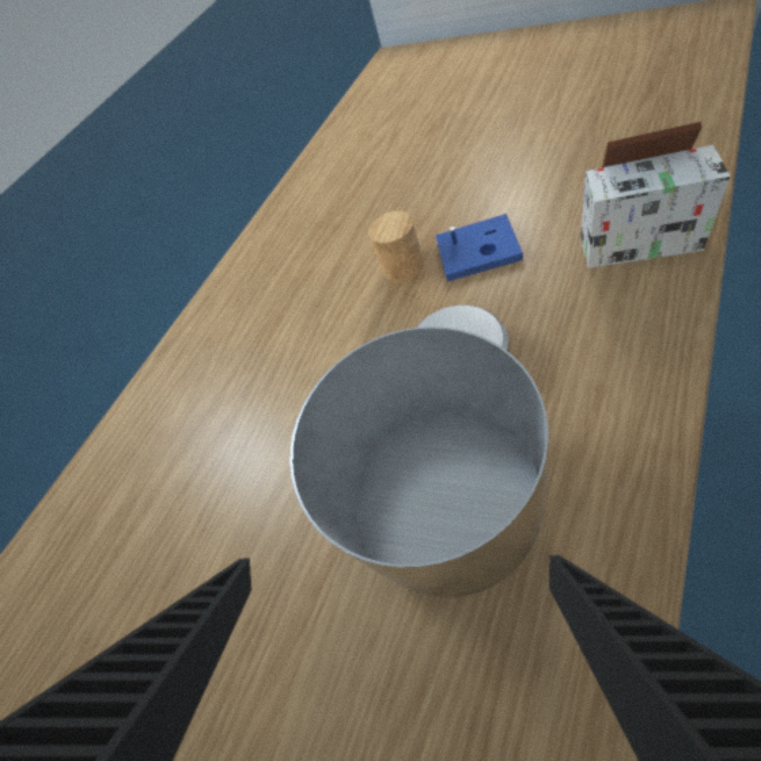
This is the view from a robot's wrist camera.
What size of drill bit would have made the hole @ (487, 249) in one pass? 0.7 inches
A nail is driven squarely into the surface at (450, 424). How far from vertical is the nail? 0°
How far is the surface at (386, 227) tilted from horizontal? 0°
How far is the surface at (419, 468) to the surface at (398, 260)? 8.5 inches
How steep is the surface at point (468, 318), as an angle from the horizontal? 0°
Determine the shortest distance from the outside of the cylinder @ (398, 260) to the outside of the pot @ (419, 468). 6.5 inches
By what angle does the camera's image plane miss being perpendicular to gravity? 37°
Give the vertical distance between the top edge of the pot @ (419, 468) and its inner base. 4.2 inches
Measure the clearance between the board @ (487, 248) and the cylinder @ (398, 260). 0.7 inches
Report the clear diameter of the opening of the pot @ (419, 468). 5.7 inches
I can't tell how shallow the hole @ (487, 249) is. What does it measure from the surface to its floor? 0.3 inches
